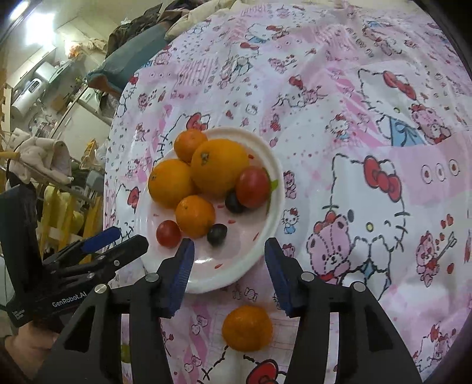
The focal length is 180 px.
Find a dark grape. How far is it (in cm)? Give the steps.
Position in the image: (216, 234)
Endpoints: (208, 231), (225, 238)
Size in the image = √((225 - 208)² + (238 - 231)²) = 18 px
True size ≈ 1.8 cm
Depth = focal length · true size / size in the image = 180 · 1.8 / 18 = 18.0 cm
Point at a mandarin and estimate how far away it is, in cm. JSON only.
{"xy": [247, 328], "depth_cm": 11.4}
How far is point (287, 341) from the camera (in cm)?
11.2
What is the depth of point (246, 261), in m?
0.146
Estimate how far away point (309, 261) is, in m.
0.127
